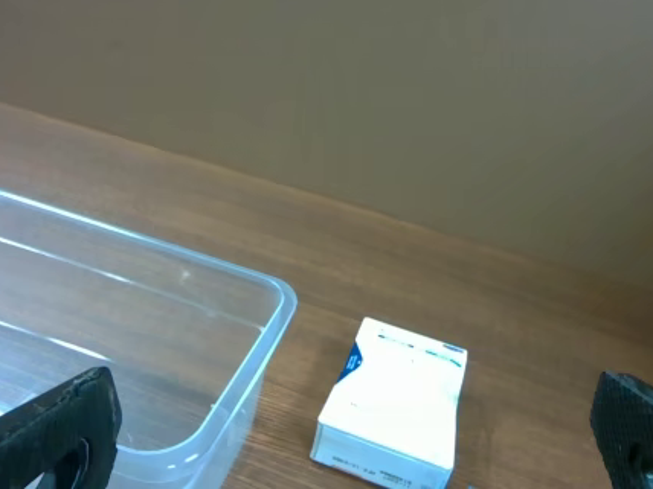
Question: in the cam frame, jaws up or down toward the white box near <394, 407>
A: down
B: up
Answer: A: down

Question: Is the white box near <394, 407> on the left or right of the gripper as seen in the photo?
A: right
B: left
Answer: A: right

Question: How far does the white box near <394, 407> lie from the point of view of this shot?
A: 296 mm
B: 1680 mm
C: 528 mm
D: 942 mm
Answer: A: 296 mm

